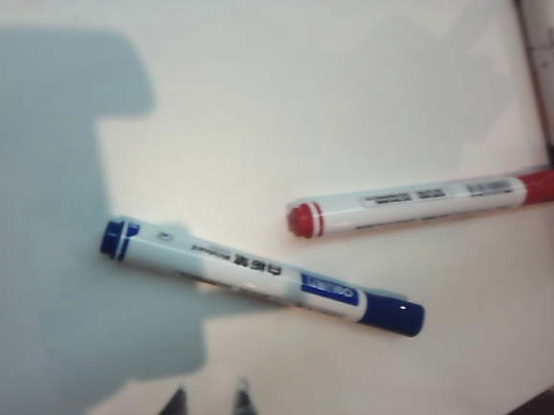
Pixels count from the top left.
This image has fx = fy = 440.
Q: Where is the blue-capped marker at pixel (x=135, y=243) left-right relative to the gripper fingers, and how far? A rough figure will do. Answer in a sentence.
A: For the fingers to line up with the blue-capped marker at pixel (x=135, y=243), the hand should shift 3 centimetres to the left.
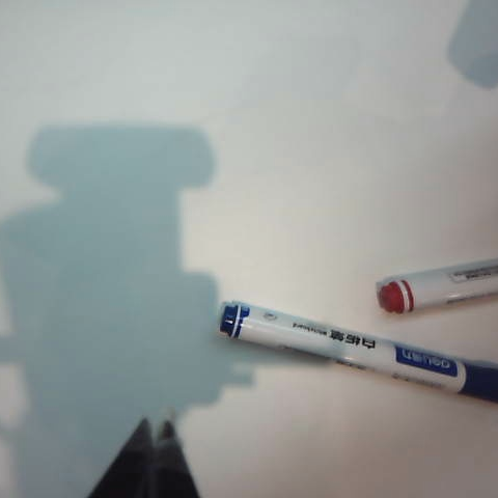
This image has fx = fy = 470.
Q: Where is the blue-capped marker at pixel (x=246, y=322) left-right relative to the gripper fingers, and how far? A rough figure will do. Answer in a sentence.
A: For the fingers to line up with the blue-capped marker at pixel (x=246, y=322), the hand should shift 3 centimetres to the right.
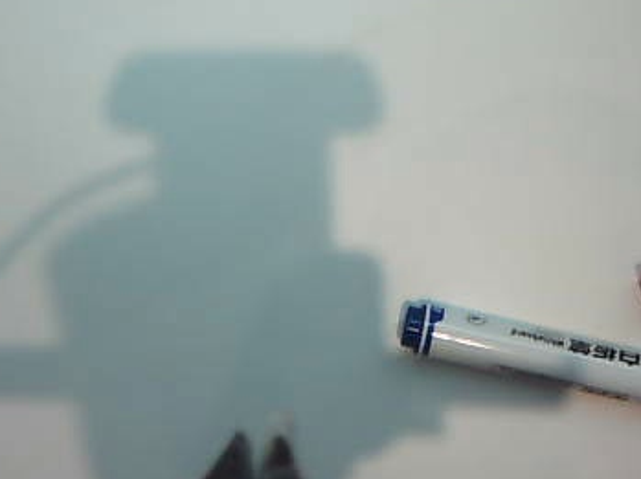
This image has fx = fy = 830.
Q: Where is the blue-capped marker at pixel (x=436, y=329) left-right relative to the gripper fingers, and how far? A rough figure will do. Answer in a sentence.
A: For the fingers to line up with the blue-capped marker at pixel (x=436, y=329), the hand should shift 4 centimetres to the right.
